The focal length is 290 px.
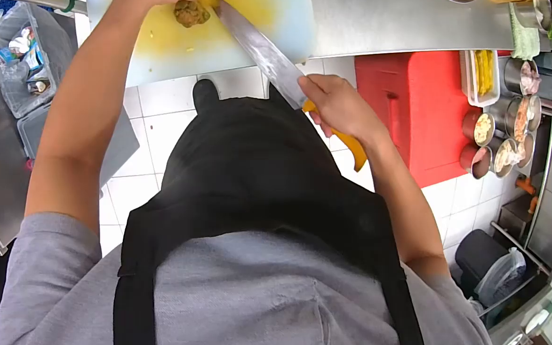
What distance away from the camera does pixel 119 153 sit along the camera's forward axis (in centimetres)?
109.6

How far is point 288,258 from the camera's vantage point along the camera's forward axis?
224mm

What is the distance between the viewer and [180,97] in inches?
49.12

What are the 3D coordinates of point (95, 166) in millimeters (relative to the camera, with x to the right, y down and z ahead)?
(-198, -1, 276)

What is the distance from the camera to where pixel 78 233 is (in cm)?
20.0

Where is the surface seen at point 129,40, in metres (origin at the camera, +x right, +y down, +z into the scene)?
(-0.168, -0.150, 0.278)

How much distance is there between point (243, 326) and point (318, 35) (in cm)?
47.0

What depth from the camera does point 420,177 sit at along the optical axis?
987mm

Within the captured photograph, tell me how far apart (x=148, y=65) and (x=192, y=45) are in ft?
0.281

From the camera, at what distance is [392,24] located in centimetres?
47.0

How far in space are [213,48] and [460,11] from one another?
549 millimetres

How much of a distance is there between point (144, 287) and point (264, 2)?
1.419ft

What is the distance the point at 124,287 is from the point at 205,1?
41.6cm

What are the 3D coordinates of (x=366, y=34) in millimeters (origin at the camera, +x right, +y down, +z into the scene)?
(176, -245, 473)

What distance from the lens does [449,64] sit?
2.560 feet

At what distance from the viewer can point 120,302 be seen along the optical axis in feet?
0.533

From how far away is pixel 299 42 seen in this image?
1.485 ft

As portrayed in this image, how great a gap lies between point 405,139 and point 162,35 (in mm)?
836
